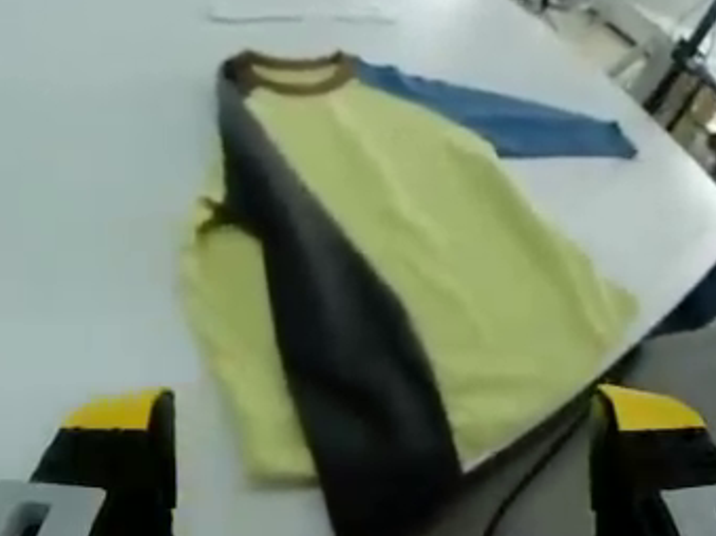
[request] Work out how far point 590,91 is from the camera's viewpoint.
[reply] Maybe 67.5 centimetres.
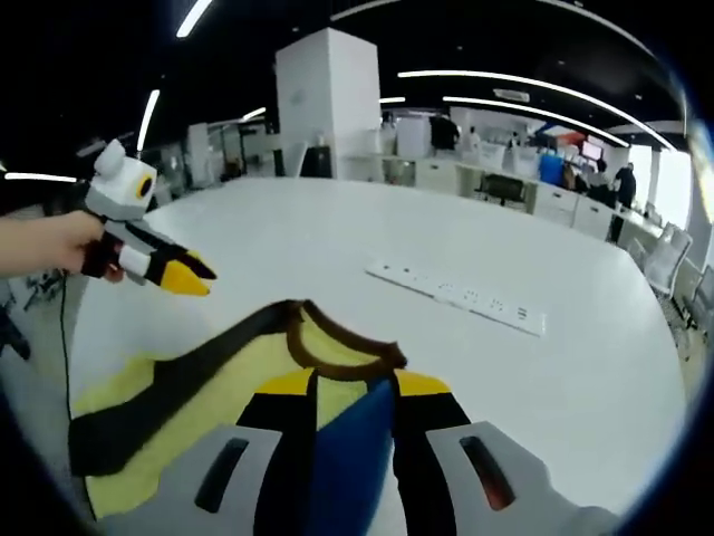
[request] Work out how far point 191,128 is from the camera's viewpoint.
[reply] Maybe 486.5 centimetres.
